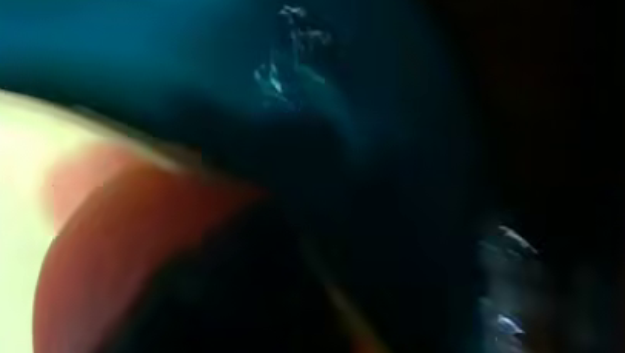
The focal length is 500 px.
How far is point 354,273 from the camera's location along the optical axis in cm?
9.5

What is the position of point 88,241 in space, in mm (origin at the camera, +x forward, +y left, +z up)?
(101, 46, -13)

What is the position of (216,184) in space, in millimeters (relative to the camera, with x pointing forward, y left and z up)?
(94, 18, -1)

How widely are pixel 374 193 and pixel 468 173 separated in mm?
16

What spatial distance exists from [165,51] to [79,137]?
0.087 feet

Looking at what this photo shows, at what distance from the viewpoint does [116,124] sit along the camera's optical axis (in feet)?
0.312

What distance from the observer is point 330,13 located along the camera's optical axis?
0.082m

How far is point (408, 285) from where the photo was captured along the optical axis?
0.311 feet

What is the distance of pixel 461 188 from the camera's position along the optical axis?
0.088 metres

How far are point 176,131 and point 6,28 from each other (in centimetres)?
3.8

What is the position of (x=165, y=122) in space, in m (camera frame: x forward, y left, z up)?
(0.093, 0.028, 0.010)

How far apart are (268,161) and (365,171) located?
1.8 cm

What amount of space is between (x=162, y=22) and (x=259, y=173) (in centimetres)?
3.2

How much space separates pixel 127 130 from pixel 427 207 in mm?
58

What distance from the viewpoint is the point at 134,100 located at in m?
0.093

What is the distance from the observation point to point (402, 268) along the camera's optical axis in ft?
0.308

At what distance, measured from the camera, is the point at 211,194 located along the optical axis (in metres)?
0.093

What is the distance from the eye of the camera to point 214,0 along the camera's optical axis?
8.4cm
